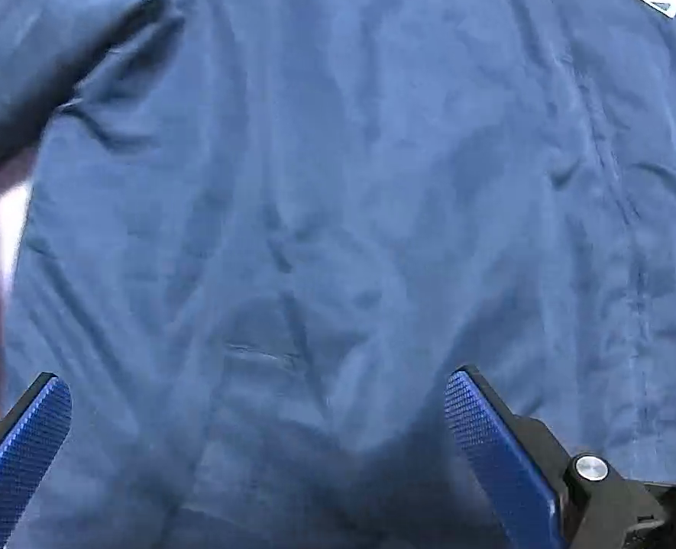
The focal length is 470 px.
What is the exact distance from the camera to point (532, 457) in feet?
0.259

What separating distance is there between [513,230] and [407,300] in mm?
55

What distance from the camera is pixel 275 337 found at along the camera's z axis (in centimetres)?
17.6

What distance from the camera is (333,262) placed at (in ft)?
0.596

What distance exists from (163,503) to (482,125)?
0.684 feet

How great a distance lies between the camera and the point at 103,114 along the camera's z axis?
0.187 m

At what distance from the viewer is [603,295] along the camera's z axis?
18.1 centimetres

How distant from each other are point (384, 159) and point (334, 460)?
0.122 meters

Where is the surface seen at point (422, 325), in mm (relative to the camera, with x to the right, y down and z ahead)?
(33, 20, 176)

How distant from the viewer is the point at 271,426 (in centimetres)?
16.9

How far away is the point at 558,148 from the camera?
19.6cm

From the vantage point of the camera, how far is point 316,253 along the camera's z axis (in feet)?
0.597

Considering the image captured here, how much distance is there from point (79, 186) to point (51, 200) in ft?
0.052

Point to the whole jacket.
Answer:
[336,150]

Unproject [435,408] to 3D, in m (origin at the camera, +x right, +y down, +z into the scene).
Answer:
(0.038, 0.050, 0.169)
